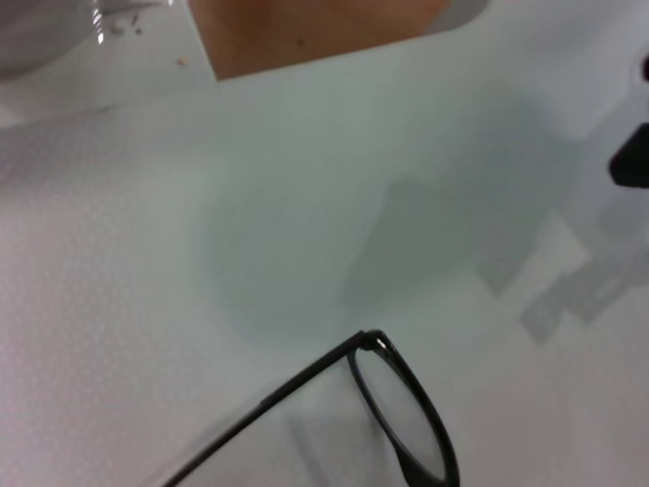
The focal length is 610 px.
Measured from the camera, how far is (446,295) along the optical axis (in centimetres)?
25.8

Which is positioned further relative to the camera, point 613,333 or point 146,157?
point 613,333

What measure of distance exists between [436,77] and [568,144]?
0.073m

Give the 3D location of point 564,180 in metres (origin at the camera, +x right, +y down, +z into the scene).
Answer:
(0.107, -0.030, 0.285)

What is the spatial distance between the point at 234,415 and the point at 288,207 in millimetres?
80

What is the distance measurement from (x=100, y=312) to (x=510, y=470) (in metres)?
0.181

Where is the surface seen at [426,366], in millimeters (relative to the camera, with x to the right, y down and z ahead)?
(39, 50, 253)

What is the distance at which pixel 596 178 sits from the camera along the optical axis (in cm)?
29.2

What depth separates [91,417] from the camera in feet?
0.681

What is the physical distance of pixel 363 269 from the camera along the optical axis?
24.7cm

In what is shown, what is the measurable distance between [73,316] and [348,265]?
0.102 m

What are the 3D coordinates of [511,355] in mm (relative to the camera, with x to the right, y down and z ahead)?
(78, 48, 268)

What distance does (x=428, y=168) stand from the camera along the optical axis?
26.2cm

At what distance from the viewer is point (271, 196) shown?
23.7 centimetres

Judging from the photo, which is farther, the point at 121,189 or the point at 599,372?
the point at 599,372

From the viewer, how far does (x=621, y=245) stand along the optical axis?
0.964ft

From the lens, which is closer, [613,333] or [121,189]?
[121,189]

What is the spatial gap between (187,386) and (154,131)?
0.303ft

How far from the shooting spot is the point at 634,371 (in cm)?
29.6

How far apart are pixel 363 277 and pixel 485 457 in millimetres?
94

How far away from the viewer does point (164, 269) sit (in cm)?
22.0
